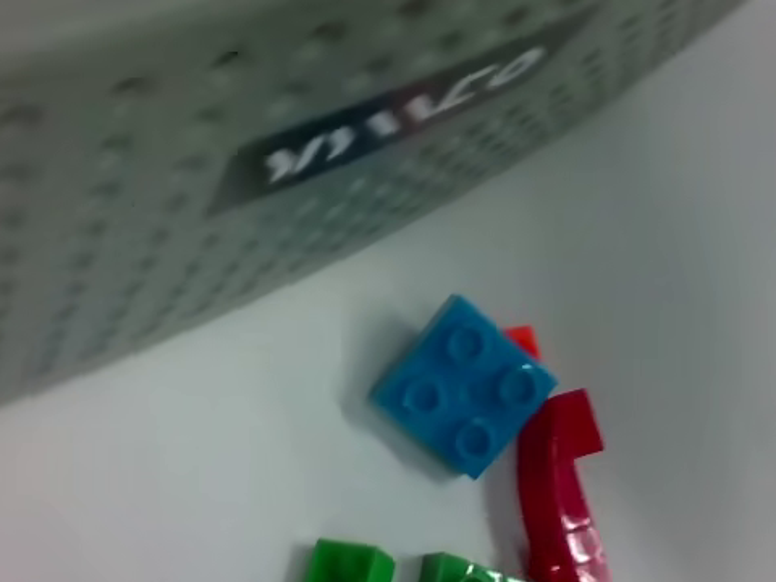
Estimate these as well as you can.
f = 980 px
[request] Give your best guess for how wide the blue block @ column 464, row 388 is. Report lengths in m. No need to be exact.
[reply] 0.03 metres
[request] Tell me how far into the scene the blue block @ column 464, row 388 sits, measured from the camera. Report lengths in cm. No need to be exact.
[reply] 22 centimetres
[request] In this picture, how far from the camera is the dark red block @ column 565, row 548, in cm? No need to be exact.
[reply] 23 centimetres
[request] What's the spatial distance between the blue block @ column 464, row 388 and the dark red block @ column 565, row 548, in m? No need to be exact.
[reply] 0.04 metres
